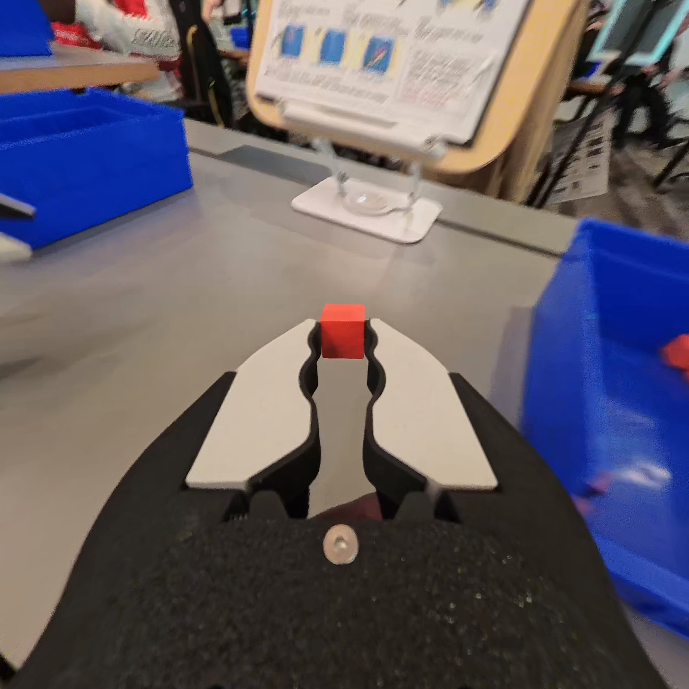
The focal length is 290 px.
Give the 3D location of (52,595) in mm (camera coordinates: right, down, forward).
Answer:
(-155, 133, 153)

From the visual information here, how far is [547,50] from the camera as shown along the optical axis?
0.913 feet

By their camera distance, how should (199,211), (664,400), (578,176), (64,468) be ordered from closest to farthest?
(64,468)
(664,400)
(199,211)
(578,176)

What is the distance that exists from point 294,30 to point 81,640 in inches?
20.32

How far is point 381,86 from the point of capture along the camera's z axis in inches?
12.86

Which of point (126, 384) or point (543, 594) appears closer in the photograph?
point (543, 594)

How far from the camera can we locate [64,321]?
0.277 m

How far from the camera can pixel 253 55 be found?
370 millimetres

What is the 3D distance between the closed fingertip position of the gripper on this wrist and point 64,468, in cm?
21.5

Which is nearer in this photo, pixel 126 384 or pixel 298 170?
pixel 126 384

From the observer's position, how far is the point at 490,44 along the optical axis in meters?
0.290

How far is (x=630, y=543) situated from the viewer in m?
0.191

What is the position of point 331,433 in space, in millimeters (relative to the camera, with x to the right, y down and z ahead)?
(-10, 70, 226)

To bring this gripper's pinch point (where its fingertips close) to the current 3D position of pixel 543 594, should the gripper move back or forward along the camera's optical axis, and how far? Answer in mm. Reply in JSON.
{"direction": "back", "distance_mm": 100}

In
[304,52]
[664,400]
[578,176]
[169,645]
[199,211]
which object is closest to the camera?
[169,645]

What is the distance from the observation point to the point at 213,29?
86.81 inches

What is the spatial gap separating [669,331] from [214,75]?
172.9 cm

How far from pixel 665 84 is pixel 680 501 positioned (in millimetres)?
5837

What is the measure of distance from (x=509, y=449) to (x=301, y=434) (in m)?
0.051

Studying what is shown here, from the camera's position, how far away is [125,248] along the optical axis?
36.4 centimetres

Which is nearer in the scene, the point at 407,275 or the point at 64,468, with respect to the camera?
the point at 64,468

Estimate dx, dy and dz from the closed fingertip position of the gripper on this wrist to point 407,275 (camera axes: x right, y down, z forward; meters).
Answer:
(0.083, -0.080, 0.232)

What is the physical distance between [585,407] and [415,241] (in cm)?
34.1

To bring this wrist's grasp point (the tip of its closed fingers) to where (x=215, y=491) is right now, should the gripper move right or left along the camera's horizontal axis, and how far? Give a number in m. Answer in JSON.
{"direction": "left", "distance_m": 0.027}

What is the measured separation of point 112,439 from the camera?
0.686 feet

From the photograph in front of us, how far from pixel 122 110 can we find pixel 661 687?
0.717 m

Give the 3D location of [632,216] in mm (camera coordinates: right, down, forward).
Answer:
(2441, -1083, 2447)
